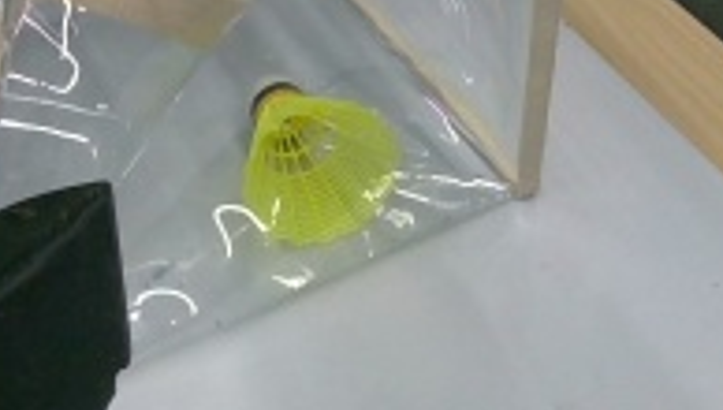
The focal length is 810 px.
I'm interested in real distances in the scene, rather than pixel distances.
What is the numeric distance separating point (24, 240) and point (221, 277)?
0.838 feet

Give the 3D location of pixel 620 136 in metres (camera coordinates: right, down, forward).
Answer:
(0.127, -0.034, 0.386)

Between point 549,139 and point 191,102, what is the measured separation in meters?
0.171

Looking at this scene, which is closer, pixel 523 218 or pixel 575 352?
pixel 575 352

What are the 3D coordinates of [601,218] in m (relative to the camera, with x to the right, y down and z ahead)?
(0.108, 0.006, 0.356)

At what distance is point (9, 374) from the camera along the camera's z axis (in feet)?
0.232

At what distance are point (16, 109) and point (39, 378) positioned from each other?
318mm

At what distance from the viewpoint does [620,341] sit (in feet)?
1.046

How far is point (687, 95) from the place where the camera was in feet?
1.422

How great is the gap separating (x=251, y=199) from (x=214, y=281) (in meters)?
0.039

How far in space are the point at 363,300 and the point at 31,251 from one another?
25.7 centimetres

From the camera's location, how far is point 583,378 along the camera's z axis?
0.309 meters

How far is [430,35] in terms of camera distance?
0.424 m

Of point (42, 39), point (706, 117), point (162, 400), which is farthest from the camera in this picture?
point (706, 117)

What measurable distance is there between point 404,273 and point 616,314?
0.291ft

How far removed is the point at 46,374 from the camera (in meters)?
0.076

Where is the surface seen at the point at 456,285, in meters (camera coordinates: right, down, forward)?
(0.040, 0.033, 0.333)

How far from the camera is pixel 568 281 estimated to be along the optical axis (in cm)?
33.5

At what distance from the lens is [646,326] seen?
0.323m

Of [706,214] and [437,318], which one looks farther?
[706,214]

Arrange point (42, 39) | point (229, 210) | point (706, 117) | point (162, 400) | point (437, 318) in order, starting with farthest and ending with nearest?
1. point (706, 117)
2. point (42, 39)
3. point (229, 210)
4. point (437, 318)
5. point (162, 400)

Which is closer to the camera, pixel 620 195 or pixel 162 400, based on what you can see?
pixel 162 400

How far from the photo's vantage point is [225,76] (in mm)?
401
